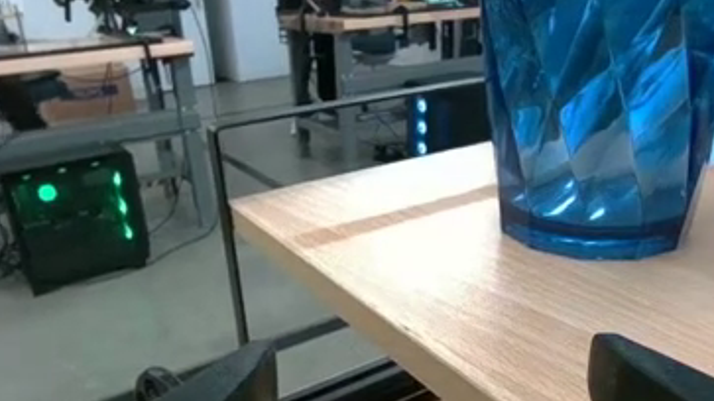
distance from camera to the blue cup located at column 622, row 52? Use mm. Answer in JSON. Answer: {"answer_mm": 178}
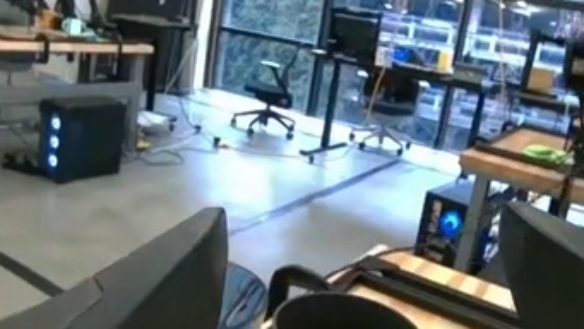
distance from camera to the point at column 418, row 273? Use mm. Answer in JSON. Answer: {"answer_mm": 1042}
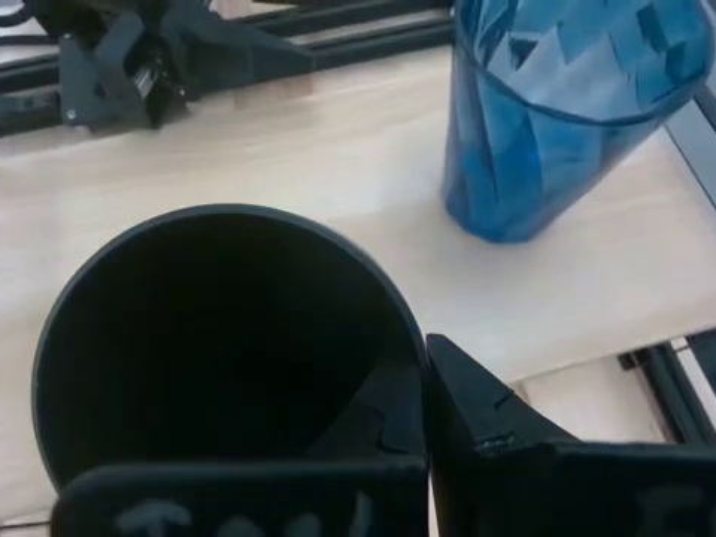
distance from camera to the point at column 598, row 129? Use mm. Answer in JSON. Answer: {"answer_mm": 161}
